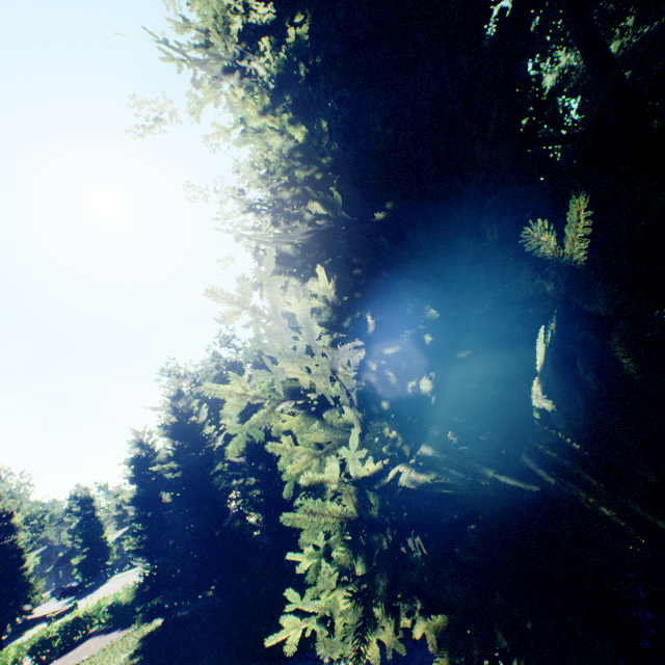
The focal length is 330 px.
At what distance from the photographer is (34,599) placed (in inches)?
1639

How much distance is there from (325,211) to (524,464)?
4851 millimetres

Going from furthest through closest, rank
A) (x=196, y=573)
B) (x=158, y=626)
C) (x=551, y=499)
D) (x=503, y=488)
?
(x=158, y=626)
(x=196, y=573)
(x=503, y=488)
(x=551, y=499)

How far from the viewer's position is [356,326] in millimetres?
4895

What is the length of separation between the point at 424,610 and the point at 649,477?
5118 mm

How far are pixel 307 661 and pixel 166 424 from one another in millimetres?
14982

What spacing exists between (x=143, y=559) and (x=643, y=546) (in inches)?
1036

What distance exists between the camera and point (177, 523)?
72.0 ft

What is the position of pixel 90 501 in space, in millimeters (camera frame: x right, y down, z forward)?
(-44865, 31357, 61750)

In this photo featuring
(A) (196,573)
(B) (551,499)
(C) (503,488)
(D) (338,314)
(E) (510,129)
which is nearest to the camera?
(B) (551,499)

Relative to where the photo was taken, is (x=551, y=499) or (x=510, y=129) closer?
(x=551, y=499)

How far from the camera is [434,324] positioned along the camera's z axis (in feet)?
11.8

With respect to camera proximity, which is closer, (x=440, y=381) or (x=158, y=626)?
(x=440, y=381)

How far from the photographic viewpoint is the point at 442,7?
5.09 metres

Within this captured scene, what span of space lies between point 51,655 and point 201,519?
55.4ft

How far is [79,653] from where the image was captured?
21828mm

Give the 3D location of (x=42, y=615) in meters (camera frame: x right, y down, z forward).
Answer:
(-34.86, 33.98, 39.91)

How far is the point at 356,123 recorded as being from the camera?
5.55 m

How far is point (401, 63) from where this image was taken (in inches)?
245

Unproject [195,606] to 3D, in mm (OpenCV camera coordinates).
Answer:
(-8867, 17768, 21578)

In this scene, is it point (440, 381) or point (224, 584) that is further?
point (224, 584)

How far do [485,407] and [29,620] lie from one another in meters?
63.2

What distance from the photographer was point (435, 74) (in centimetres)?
532
